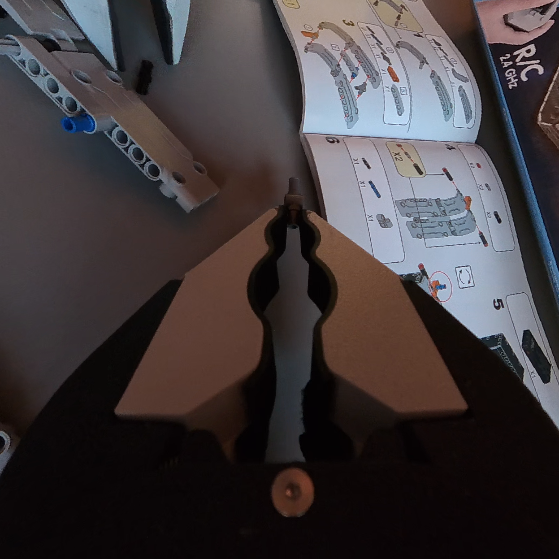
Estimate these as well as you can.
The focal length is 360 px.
**What's the camera's distance to the small grey pin at (x=293, y=193) (cm)? Format: JSON**
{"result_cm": 14.7}

**What depth does the camera see the open instruction booklet at (x=371, y=99) at (cm)? Format: JSON**
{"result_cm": 18.2}

**Check if the surface at (x=67, y=404) is closer to camera than the surface at (x=191, y=187). Format: JSON**
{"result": true}

**Give me the depth of the surface at (x=527, y=166). I need it in cm. Format: JSON**
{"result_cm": 18.0}

**Quick one: depth of the surface at (x=406, y=410) (cm)? Format: JSON**
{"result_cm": 6.6}

**How far is the surface at (x=139, y=230) from me, looking through this camera (cm)? Format: JSON**
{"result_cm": 14.4}

**what depth is the surface at (x=381, y=400) at
I need it in cm. Format: JSON**
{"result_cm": 6.8}

**how far away is the small grey pin at (x=293, y=193) from the surface at (x=302, y=40)
I need it in cm. Format: JSON**
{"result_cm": 9.1}

